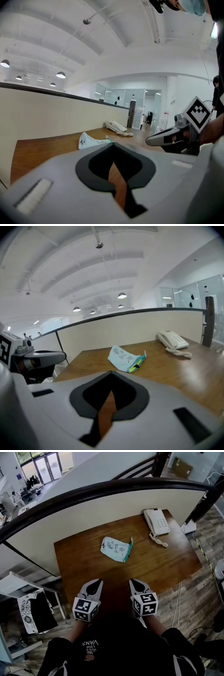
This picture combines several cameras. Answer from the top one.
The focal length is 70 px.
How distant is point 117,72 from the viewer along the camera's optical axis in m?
2.30

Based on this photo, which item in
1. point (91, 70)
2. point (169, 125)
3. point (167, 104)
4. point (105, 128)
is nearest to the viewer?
point (105, 128)

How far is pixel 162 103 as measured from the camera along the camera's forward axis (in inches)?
109.15

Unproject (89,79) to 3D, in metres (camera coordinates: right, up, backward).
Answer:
(-1.216, 1.749, -3.233)

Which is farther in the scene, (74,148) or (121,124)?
(121,124)

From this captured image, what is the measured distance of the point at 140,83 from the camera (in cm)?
358.3

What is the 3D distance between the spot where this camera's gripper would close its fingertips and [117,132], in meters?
0.49

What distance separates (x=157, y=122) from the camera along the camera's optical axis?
9.832 feet

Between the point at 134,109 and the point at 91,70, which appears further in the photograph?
the point at 91,70

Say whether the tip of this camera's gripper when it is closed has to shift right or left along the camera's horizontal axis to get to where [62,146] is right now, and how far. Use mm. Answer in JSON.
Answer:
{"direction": "left", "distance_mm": 271}

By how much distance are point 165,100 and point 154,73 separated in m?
1.82

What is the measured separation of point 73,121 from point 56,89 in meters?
5.76

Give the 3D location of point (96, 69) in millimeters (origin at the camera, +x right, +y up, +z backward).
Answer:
(-832, 2217, -2988)

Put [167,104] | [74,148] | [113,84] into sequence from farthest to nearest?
[113,84]
[167,104]
[74,148]

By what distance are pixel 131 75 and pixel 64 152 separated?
2598mm

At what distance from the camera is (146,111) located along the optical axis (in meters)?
3.96

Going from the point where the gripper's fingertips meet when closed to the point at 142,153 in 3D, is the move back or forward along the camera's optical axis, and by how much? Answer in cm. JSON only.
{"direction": "back", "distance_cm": 4.5}

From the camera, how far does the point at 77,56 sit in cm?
282.8

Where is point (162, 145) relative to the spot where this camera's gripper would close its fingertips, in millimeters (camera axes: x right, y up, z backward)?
(120, -36, -25)

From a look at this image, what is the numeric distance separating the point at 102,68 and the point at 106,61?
1.347 ft

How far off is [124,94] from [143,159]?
4.53 m

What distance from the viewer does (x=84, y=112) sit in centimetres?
51.3

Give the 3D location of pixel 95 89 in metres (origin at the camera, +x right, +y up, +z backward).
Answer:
(-1.044, 1.392, -3.888)

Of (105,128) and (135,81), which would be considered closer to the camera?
(105,128)

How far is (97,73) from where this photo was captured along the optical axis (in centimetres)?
292.4

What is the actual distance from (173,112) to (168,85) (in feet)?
5.15

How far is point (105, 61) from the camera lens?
2672 millimetres
